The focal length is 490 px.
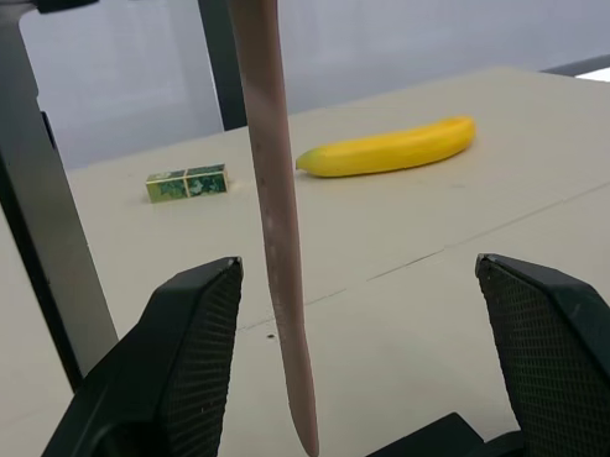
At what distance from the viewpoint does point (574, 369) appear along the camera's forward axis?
0.209 feet

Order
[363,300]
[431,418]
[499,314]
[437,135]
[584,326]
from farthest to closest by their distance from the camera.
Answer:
[437,135] > [363,300] > [431,418] > [499,314] > [584,326]

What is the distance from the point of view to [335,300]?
0.30 meters

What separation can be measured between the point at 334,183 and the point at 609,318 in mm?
407

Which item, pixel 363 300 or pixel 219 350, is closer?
pixel 219 350

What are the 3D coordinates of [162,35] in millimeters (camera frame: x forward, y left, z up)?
(712, 206, 280)

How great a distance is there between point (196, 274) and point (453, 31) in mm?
855

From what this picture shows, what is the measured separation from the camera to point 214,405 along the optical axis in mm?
78

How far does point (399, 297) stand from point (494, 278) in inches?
8.25

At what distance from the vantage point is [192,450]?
0.07m

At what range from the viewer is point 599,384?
0.06m

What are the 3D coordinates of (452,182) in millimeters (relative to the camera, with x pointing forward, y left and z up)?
(433, -131, 41)

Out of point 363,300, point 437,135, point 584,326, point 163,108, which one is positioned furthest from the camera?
point 163,108

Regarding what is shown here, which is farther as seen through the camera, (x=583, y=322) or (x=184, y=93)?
(x=184, y=93)

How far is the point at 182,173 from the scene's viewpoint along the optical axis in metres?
0.49

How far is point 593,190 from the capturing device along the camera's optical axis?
380mm

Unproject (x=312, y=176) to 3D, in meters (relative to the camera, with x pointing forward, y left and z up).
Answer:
(0.492, -0.007, 0.052)

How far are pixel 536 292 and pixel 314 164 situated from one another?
0.41 m

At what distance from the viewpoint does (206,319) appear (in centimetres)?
7.6

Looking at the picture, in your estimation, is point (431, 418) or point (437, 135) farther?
point (437, 135)

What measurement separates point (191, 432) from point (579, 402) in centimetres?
5.2

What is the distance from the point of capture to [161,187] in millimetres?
486
